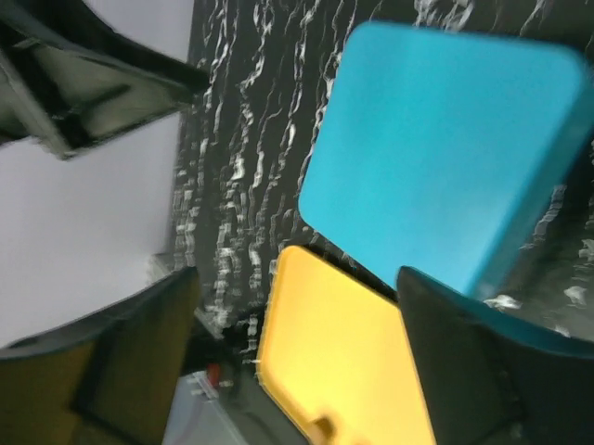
- Is the spot at (162, 244) or is the spot at (543, 218) the farther one from the camera? Answer in a sentence.
- In terms of distance to the camera, between the spot at (162, 244) and the spot at (543, 218) the larger belongs to the spot at (162, 244).
- What distance separates the spot at (290, 396) from the camera? Answer in metres. No need to be exact. Answer in a sentence.
- The range from the camera to the spot at (290, 396) is 0.49 metres.
- What's the as-the-crow-flies distance from the spot at (392, 26) to the spot at (371, 124)? Answer in metres. No need to be exact. Answer in a sentence.
- The vector from the spot at (392, 26) to the spot at (371, 124) has a length of 0.07 metres.
- Is the spot at (246, 16) in front of the spot at (371, 124), as seen from the camera? Answer yes or no.
- no
- Compute the norm of the vector from the spot at (246, 16) to the spot at (290, 396). Answer in metres. No need to be exact. Answer in a sentence.
- Measured in 3D, the distance from the spot at (246, 16) to the spot at (290, 396) is 0.54 metres.
- Out of the spot at (392, 26) and the spot at (435, 406), which is closer in? Answer in a sentence.
- Looking at the spot at (392, 26) and the spot at (435, 406), what sits nearer the lens is the spot at (435, 406).
- What is the direct line distance between the spot at (162, 244) and the spot at (435, 406)? Answer in metres. No need to be exact. Answer in a sentence.
- The Euclidean distance from the spot at (162, 244) to the spot at (435, 406) measures 0.81 metres.
